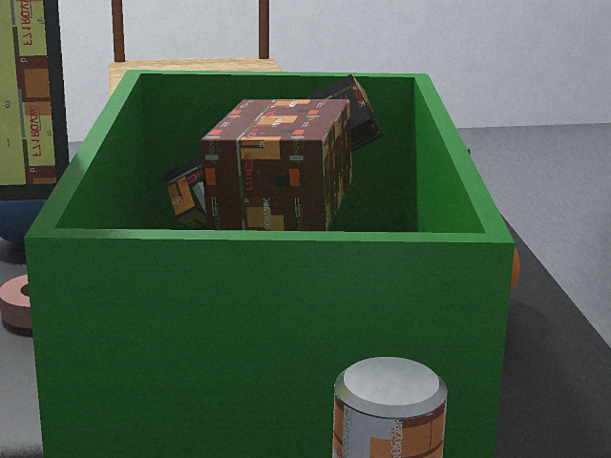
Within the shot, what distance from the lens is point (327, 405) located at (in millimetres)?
594

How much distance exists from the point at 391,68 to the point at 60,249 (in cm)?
325.3

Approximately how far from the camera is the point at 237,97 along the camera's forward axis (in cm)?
90.3

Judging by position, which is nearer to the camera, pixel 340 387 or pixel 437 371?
pixel 340 387

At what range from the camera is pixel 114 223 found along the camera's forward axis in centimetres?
76.3

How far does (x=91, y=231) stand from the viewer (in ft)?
1.85

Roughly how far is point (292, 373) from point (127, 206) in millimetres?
292

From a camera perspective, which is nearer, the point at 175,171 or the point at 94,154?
the point at 94,154

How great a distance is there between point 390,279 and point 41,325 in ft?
0.63

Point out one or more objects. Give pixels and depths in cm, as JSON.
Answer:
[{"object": "box", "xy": [278, 165], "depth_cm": 69.7}]

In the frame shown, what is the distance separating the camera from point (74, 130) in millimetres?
3608

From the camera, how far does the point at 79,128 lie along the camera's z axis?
11.840ft

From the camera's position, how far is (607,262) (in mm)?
2729

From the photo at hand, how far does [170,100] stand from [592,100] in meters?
3.25

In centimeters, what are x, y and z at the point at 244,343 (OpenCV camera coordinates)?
(-3.3, 6.3, 57.9)

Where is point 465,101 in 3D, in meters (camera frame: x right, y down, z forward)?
(0.582, -0.464, 3.823)

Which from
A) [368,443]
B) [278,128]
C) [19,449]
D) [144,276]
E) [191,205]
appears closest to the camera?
[368,443]

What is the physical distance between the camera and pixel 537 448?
68.0 centimetres
